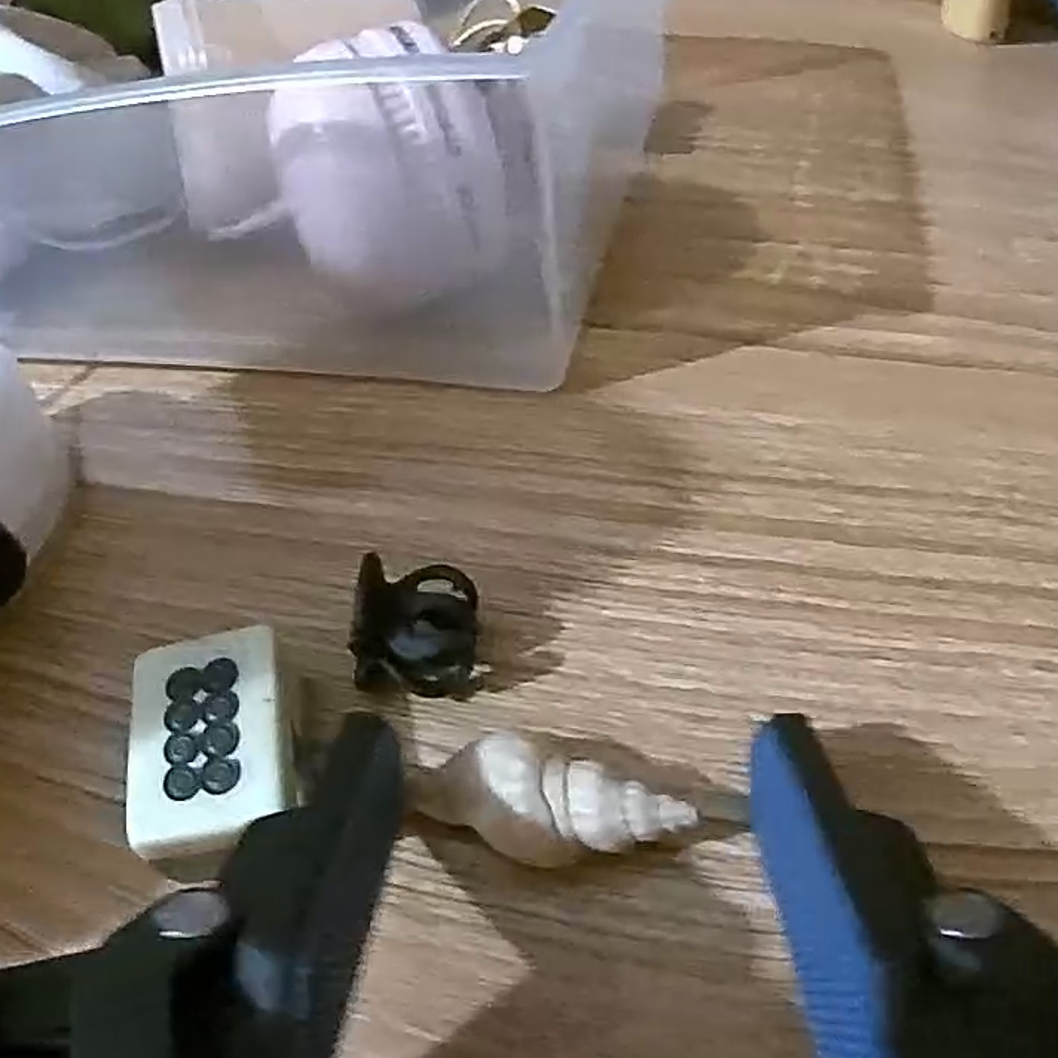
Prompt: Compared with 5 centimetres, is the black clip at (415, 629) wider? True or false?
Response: false

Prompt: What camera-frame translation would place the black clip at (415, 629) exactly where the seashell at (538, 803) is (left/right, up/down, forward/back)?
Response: right by 1.9 centimetres, then down by 2.0 centimetres, then back by 2.3 centimetres

